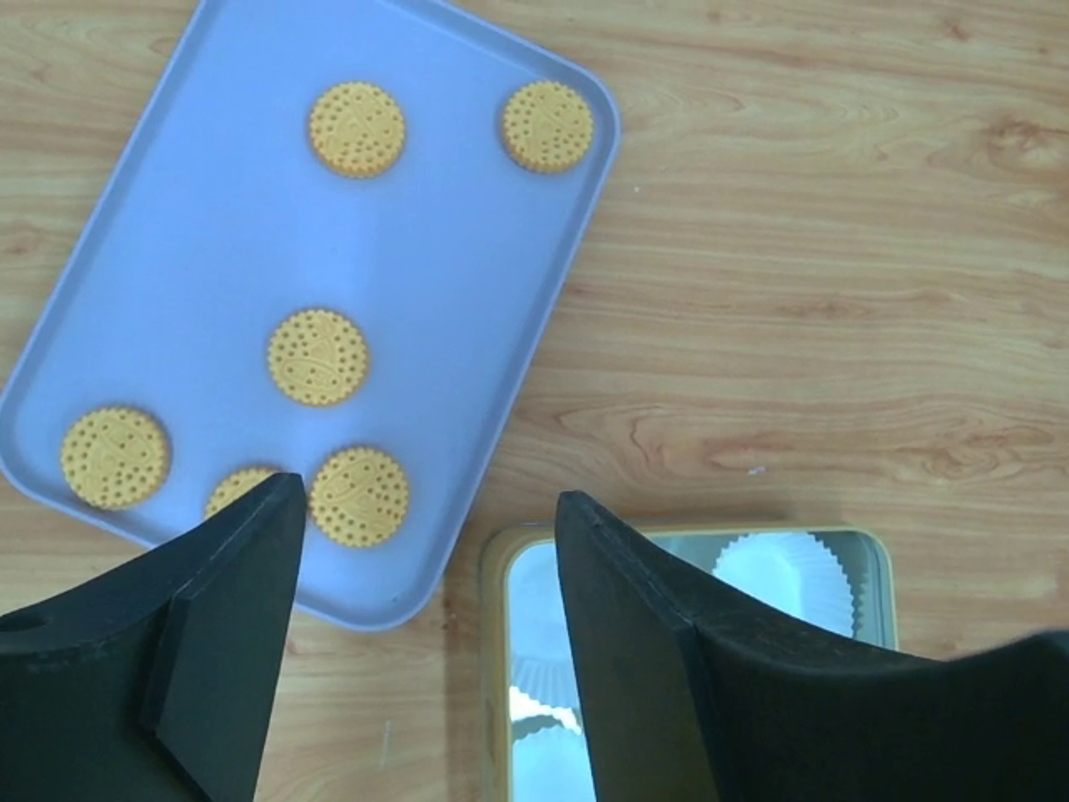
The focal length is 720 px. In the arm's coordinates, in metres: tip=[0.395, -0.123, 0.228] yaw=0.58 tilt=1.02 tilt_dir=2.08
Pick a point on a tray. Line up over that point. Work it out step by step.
Tray: pixel (233, 238)
Where the gripper would land: (382, 504)
Gap right in the picture ≈ -0.078 m
Gap up in the picture ≈ 0.130 m
Picture right, in the arm's axes = (cos(yaw), sin(yaw)) = (cos(0.58), sin(0.58)) = (0.836, 0.548)
Picture up, in the arm's axes = (-sin(yaw), cos(yaw)) = (-0.548, 0.836)
Move = gap right × picture right + gap up × picture up = -0.078 × (0.836, 0.548) + 0.130 × (-0.548, 0.836) = (-0.136, 0.066) m
New position = tip + move = (0.395, -0.123) + (-0.136, 0.066) = (0.259, -0.057) m
Length of the move = √((-0.136)² + 0.066²) = 0.151 m
Already lined up (within 0.02 m)? 0.151 ≥ 0.02, so no
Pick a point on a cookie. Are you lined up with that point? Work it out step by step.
Cookie: pixel (356, 116)
Where the gripper would land: (382, 504)
Gap right in the picture ≈ -0.020 m
Gap up in the picture ≈ 0.195 m
Picture right, in the arm's axes = (cos(yaw), sin(yaw)) = (cos(0.58), sin(0.58)) = (0.836, 0.548)
Picture up, in the arm's axes = (-sin(yaw), cos(yaw)) = (-0.548, 0.836)
Move = gap right × picture right + gap up × picture up = -0.020 × (0.836, 0.548) + 0.195 × (-0.548, 0.836) = (-0.124, 0.152) m
New position = tip + move = (0.395, -0.123) + (-0.124, 0.152) = (0.271, 0.029) m
Length of the move = √((-0.124)² + 0.152²) = 0.196 m
Lined up (within 0.02 m)? 0.196 ≥ 0.02, so no
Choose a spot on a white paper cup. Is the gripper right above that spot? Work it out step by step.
White paper cup: pixel (779, 567)
Where the gripper would land: (382, 504)
Gap right in the picture ≈ 0.200 m
Gap up in the picture ≈ -0.026 m
Picture right, in the arm's axes = (cos(yaw), sin(yaw)) = (cos(0.58), sin(0.58)) = (0.836, 0.548)
Picture up, in the arm's axes = (-sin(yaw), cos(yaw)) = (-0.548, 0.836)
Move = gap right × picture right + gap up × picture up = 0.200 × (0.836, 0.548) + (-0.026) × (-0.548, 0.836) = (0.181, 0.088) m
New position = tip + move = (0.395, -0.123) + (0.181, 0.088) = (0.576, -0.035) m
Length of the move = √(0.181² + 0.088²) = 0.201 m
Lined up (within 0.02 m)? 0.201 ≥ 0.02, so no
